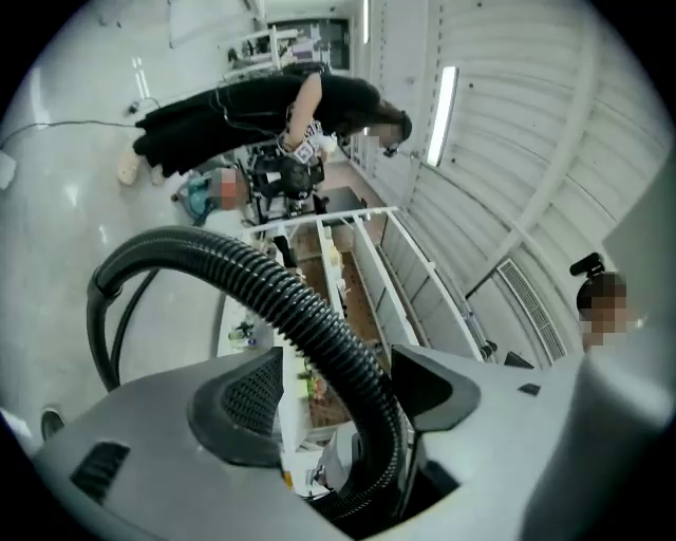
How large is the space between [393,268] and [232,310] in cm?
180.6

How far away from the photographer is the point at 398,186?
131.53 inches

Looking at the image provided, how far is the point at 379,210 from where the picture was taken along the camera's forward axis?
1.92 meters

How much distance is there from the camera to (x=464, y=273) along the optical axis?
1.96 meters

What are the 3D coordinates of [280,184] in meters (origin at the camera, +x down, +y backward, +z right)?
(-1.077, -1.805, -0.750)

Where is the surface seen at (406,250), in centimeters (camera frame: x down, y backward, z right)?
(-20.4, -164.0, 70.9)

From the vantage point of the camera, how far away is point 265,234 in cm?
178.2

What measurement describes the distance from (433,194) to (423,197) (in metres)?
0.28

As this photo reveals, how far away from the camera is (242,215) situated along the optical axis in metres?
1.99

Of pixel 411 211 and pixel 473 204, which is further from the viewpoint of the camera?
pixel 411 211

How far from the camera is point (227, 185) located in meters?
0.93

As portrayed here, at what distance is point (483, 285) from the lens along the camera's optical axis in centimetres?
145.4

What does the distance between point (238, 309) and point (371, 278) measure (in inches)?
48.98

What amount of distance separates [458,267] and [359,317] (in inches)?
65.32

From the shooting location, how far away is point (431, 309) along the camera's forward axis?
4.339 feet

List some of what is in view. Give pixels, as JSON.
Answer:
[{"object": "ribbed hose", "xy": [265, 280]}]

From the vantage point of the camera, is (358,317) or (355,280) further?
(355,280)

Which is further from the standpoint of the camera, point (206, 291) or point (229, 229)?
point (229, 229)
